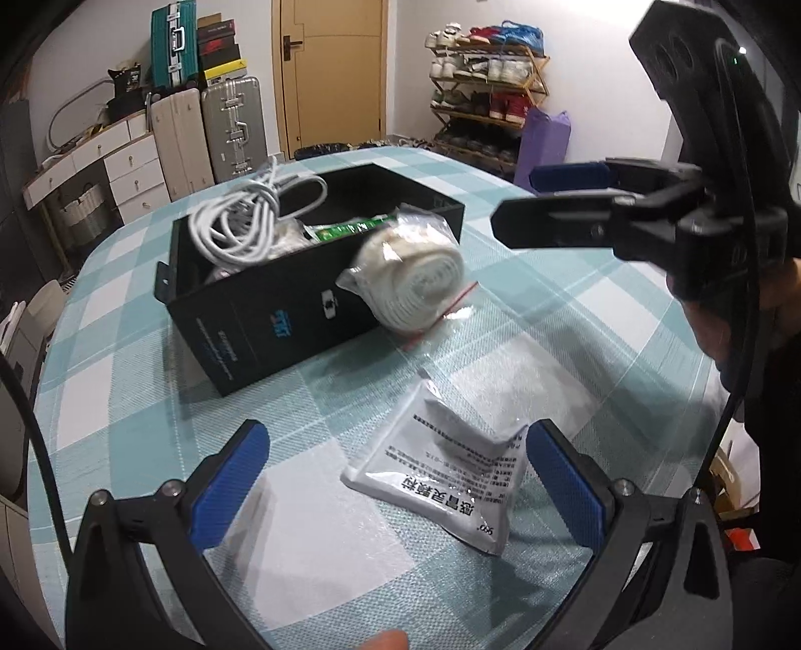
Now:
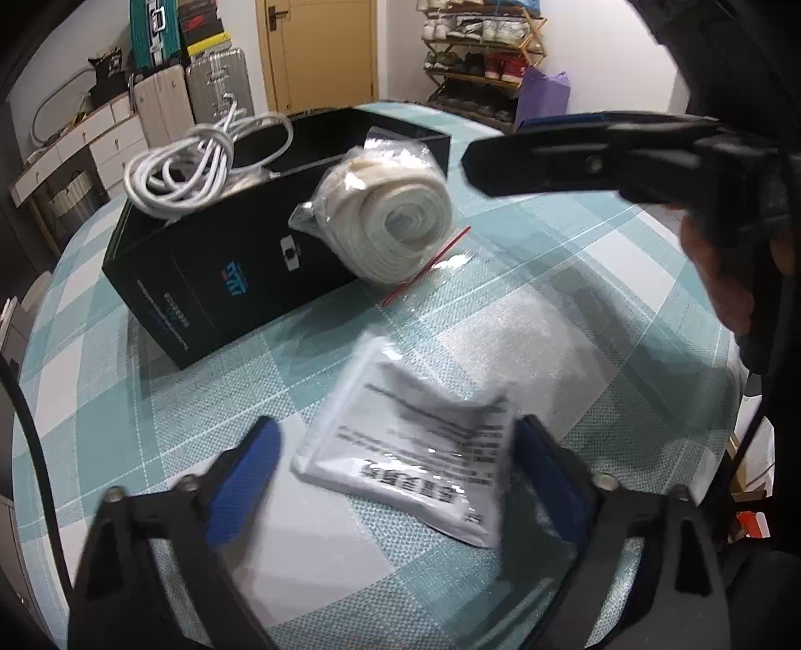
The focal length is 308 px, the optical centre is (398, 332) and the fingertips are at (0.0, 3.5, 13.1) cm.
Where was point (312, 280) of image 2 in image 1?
[341, 325]
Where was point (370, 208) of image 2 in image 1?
[401, 274]
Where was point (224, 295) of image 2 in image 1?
[270, 336]
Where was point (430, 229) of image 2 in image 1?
[446, 288]
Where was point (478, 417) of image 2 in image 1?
[497, 450]
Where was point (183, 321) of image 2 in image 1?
[232, 356]
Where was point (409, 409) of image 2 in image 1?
[444, 438]
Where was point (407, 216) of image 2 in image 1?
[429, 279]
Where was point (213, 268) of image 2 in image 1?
[263, 313]
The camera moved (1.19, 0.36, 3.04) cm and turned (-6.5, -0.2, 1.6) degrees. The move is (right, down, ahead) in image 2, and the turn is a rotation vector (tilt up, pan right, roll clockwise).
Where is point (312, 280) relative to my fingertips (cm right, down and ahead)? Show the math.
Same point in image 1: (341, 325)
Lens distortion: too large to triangulate
Depth by eye ≈ 15.2 cm
Right of the camera ≈ -4.4 cm
Down from the camera ≈ -2.7 cm
From the fingertips = (right, down, depth) - fingertips = (-4.4, -2.7, 15.2) - (0.0, 3.5, 13.1) = (-4.4, -6.2, 2.1) cm
Between the fingers? no
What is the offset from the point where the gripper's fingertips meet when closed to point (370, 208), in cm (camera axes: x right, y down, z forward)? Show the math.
Same point in image 1: (401, 274)
Lens distortion: too large to triangulate
Depth by eye ≈ 11.1 cm
Right of the camera ≈ -1.1 cm
Down from the camera ≈ -4.8 cm
From the fingertips = (right, down, depth) - fingertips = (-1.1, -4.8, 11.1) - (0.0, 3.5, 13.1) = (-1.1, -8.3, -2.0) cm
Between the fingers? no
